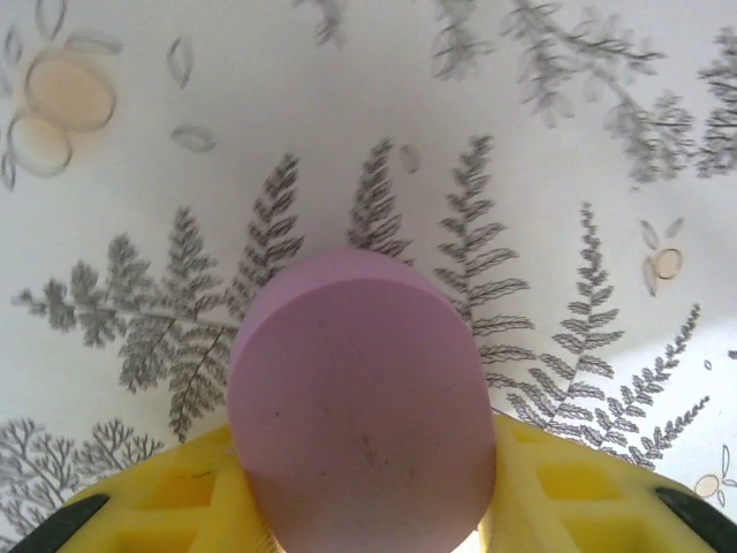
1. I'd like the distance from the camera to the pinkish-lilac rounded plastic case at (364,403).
~6.4 cm.
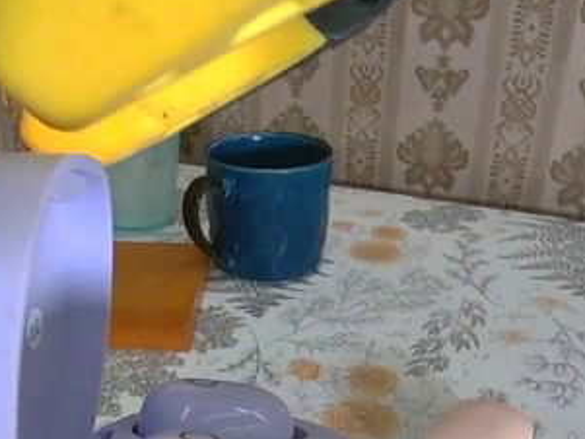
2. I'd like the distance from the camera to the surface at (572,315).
~50.1 cm.
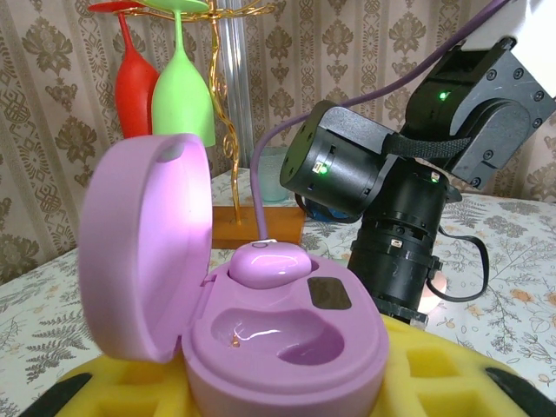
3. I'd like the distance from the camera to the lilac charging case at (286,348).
~6.5 cm.
